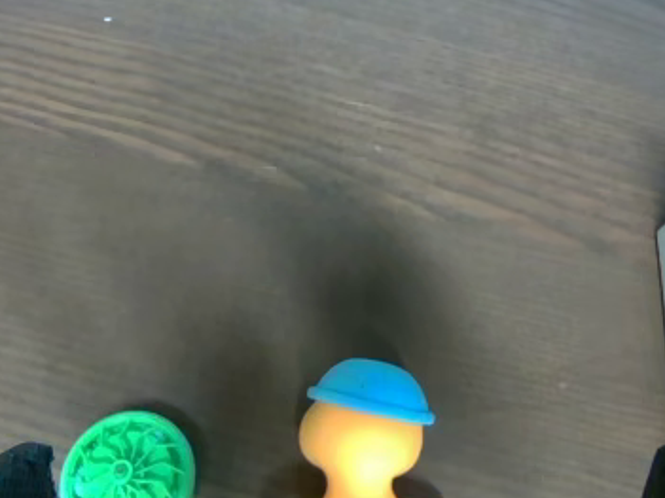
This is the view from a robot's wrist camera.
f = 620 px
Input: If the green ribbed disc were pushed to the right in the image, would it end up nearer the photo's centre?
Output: yes
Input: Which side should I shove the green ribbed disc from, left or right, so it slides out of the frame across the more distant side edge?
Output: left
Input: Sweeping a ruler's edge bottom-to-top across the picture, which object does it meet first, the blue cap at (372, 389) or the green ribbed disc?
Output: the green ribbed disc
